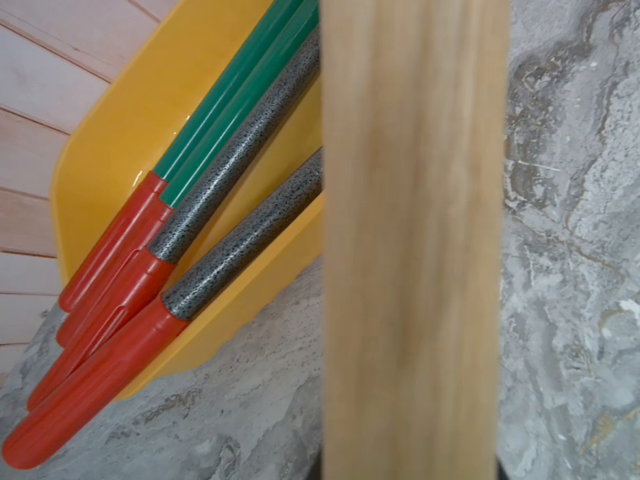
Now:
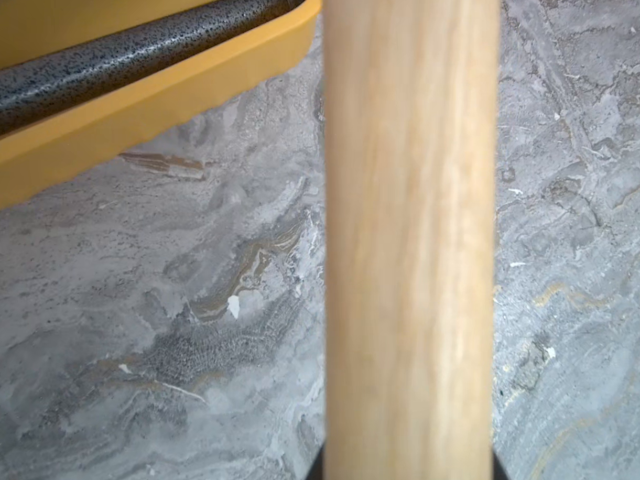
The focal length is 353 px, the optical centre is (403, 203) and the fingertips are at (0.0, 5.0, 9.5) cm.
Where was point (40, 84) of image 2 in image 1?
[280, 205]
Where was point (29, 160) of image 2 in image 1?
[283, 257]
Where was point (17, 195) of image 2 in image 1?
[288, 278]
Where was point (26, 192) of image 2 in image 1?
[292, 275]
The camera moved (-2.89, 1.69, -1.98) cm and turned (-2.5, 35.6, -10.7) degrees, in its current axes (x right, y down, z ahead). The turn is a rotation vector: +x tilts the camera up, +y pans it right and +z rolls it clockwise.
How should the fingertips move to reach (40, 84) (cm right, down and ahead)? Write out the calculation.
In image 1: (280, 205)
Lens distortion: small
With the camera's turn undone = (280, 205) rotated by (2.5, -35.6, 10.7) degrees = (-91, 118)
Shift in x = -91 - 40 = -131 px
Pixels from centre = -91 - 403 = -494 px
Depth = (focal length · move right - pixels from centre · move ahead) / shift = (353 · (-2.89) - (-494) · (-1.98)) / (-131) = (-1020.17 - 978.12) / (-131) = -1998.29 / (-131) = 15.3 cm
Right of the camera ≈ -15.8 cm
Down from the camera ≈ -4.9 cm
From the fingertips = (right, down, depth) - fingertips = (-15.8, -4.9, 15.3) - (0.0, 5.0, 9.5) = (-15.8, -9.9, 5.8) cm
Between the fingers? no
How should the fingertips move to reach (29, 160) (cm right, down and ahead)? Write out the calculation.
In image 1: (283, 257)
Lens distortion: small
With the camera's turn undone = (283, 257) rotated by (2.5, -35.6, 10.7) degrees = (-101, 202)
Shift in x = -101 - 29 = -130 px
Pixels from centre = -101 - 403 = -504 px
Depth = (focal length · move right - pixels from centre · move ahead) / shift = (353 · (-2.89) - (-504) · (-1.98)) / (-130) = (-1020.17 - 997.92) / (-130) = -2018.09 / (-130) = 15.5 cm
Right of the camera = (x - centre x) · depth / focal length = (29 - 403) · 15.5 / 353 = -16.4 cm
Down from the camera = (y - centre y) · depth / focal length = (160 - 203) · 15.5 / 353 = -1.9 cm
From the fingertips = (right, down, depth) - fingertips = (-16.4, -1.9, 15.5) - (0.0, 5.0, 9.5) = (-16.4, -6.9, 6.0) cm
Between the fingers? no
